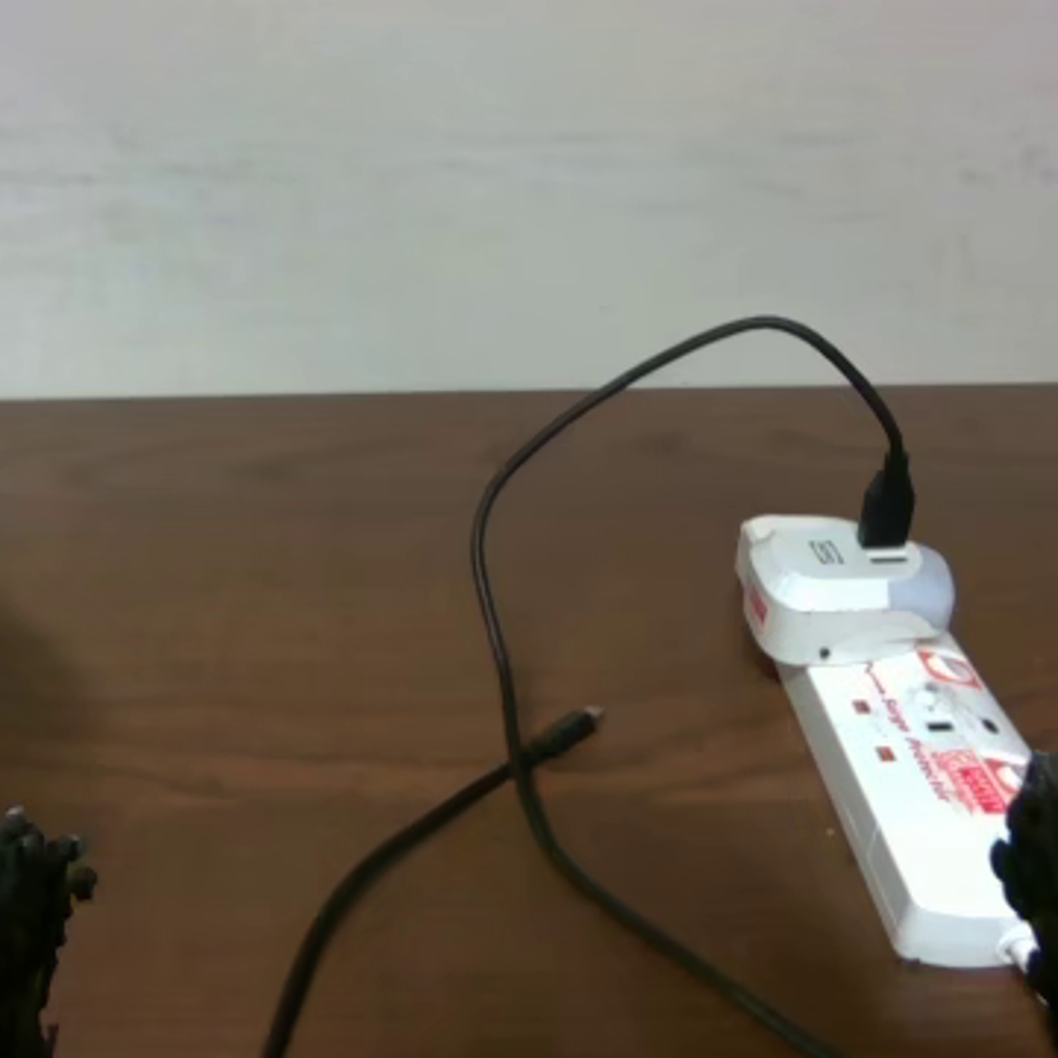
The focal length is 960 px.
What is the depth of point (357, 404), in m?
0.598
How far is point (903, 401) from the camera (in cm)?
58.7
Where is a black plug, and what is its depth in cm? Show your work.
Location: (889, 512)
Edges: (886, 459), (886, 548)
Size in the image = 548 − 459 = 89 px
Real size ≈ 3.2 cm
Depth = focal length × real size / size in the image = 960 × 3.2 / 89 = 34.5 cm
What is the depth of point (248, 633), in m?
0.400
